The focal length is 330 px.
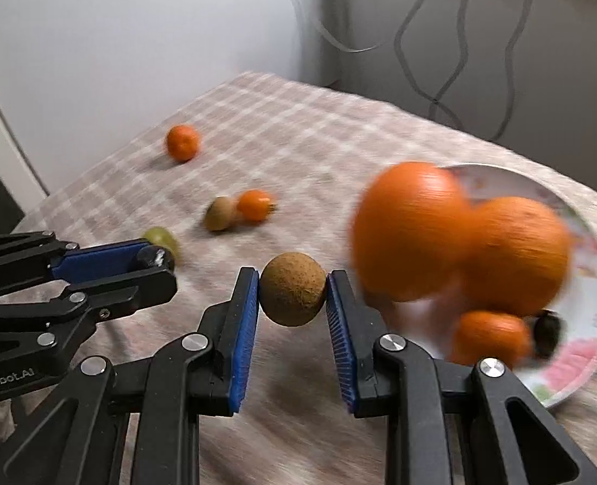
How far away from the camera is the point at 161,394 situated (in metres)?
0.064

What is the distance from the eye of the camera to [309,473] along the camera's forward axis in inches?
5.54

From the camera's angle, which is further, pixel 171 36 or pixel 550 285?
pixel 171 36

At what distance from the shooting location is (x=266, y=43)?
49.7 centimetres

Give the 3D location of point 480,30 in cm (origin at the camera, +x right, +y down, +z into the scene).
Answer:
(29.8, -32.5, 39.5)

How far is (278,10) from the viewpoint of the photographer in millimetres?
474

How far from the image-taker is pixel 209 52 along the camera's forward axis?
0.429 m

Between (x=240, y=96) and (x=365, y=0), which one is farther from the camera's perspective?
(x=365, y=0)

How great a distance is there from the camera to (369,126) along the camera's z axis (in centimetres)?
32.6

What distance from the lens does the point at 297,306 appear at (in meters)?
0.117

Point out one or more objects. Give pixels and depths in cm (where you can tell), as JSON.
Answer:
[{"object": "brown kiwi", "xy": [292, 297], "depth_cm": 11.6}, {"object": "small tangerine", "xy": [490, 338], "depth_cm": 13.0}, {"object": "white plate", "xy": [580, 362]}]

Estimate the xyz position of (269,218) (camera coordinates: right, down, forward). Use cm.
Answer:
(-2.3, -1.9, 26.5)

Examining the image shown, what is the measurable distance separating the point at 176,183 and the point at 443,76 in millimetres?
483

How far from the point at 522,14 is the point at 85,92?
0.631 m

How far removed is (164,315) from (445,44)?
563 mm

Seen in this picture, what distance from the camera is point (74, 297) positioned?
0.115 m

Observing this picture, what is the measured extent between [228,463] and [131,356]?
94 millimetres
